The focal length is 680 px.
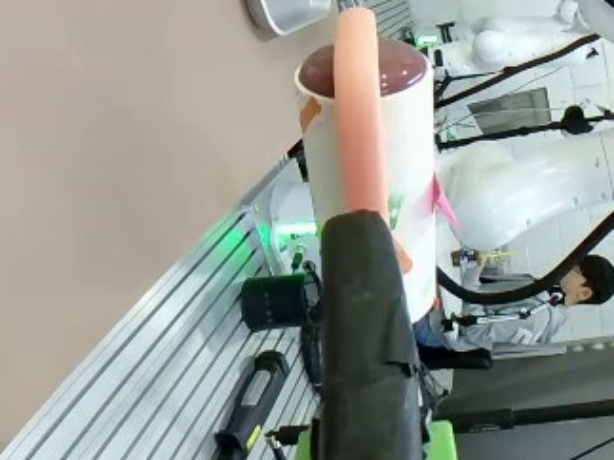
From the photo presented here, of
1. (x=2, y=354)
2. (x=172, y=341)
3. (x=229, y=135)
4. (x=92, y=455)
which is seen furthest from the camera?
(x=172, y=341)

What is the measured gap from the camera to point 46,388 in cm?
39.8

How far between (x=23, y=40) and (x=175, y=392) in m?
0.488

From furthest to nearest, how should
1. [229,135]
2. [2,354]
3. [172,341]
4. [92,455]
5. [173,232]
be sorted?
[172,341] → [229,135] → [92,455] → [173,232] → [2,354]

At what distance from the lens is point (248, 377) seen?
955mm

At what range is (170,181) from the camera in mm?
576

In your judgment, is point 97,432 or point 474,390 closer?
point 97,432

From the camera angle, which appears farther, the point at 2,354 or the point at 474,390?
the point at 474,390

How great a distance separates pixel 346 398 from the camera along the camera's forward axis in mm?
123

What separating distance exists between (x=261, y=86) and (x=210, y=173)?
7.58 inches

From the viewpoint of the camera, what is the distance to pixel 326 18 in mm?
1073

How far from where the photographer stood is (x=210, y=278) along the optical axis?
918 millimetres

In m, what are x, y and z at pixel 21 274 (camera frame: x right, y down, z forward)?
(-0.174, 0.024, 0.394)

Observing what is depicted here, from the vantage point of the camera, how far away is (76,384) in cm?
62.5

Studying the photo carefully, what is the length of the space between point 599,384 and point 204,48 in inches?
154.21

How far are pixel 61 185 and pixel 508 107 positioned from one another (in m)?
2.757

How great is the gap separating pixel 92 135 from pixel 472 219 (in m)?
0.617

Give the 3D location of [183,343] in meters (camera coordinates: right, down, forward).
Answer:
(-0.153, 0.136, 0.825)

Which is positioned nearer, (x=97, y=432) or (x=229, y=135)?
(x=97, y=432)

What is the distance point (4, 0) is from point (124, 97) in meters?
0.141

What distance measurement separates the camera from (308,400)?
1.078 m

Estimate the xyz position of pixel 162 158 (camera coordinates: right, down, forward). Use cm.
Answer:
(-12.2, -6.1, 57.0)

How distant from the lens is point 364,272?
0.487ft
